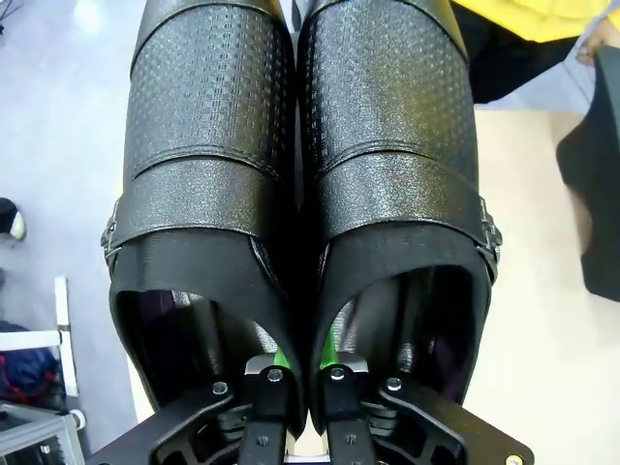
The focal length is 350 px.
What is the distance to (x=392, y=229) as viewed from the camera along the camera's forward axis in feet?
0.33

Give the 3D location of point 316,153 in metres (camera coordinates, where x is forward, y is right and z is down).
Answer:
(0.122, 0.003, -0.030)

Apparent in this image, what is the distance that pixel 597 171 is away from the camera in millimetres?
256

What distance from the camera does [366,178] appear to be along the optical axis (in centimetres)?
10.6

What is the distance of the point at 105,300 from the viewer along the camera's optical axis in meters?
1.25

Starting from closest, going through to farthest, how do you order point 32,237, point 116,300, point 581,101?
point 116,300 < point 581,101 < point 32,237

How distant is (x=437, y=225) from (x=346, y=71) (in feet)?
0.21

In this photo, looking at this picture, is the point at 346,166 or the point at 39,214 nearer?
the point at 346,166

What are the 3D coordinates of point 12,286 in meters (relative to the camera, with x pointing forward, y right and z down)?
(1.292, -1.483, 0.241)

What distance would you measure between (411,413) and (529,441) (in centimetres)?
30.9

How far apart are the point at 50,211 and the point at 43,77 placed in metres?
0.93

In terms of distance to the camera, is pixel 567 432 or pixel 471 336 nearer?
pixel 471 336

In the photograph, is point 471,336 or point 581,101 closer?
point 471,336

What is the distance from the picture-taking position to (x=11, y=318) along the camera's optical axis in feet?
4.15

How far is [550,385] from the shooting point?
0.28 metres

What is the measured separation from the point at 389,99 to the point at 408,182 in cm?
3.1

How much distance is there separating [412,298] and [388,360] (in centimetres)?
2.7

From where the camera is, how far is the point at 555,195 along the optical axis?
1.020 feet

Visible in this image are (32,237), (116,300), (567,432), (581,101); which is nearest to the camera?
(116,300)

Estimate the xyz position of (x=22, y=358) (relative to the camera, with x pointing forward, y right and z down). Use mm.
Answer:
(1092, -1242, 525)

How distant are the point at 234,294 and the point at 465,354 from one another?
0.272 ft

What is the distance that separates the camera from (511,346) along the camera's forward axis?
288 millimetres

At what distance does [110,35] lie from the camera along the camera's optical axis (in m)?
1.50
